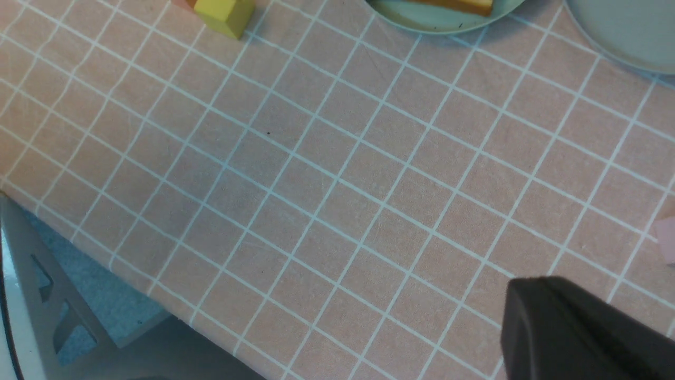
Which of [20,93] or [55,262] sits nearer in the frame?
[20,93]

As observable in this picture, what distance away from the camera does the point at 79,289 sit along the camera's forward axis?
1.971ft

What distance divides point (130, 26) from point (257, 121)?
173 millimetres

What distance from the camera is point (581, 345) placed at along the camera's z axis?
0.09 metres

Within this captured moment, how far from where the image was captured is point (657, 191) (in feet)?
1.27

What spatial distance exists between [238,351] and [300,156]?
180mm

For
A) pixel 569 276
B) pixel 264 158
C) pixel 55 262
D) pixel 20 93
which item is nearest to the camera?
pixel 569 276

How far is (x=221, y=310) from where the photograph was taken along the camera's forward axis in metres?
0.42

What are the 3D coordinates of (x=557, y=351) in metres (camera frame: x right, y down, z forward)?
(0.037, 0.027, 0.086)

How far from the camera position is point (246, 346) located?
41.4cm

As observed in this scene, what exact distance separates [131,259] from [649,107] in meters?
0.47

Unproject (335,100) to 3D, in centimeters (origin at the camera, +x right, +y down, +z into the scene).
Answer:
(-1.2, -9.1, 43.9)

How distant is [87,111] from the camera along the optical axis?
18.73 inches

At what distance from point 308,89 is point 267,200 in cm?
11.0

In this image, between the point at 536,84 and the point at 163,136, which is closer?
the point at 536,84

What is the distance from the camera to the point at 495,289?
39.2cm

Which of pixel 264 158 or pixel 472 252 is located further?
pixel 264 158

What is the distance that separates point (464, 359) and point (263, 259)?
18.9 cm

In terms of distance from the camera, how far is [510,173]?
40.6cm

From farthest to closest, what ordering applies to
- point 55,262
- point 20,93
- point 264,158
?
point 55,262
point 20,93
point 264,158

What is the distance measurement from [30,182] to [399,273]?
0.37 metres

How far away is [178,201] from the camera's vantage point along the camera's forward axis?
1.462ft

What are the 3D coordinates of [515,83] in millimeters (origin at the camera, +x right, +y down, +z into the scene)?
(146, -101, 418)
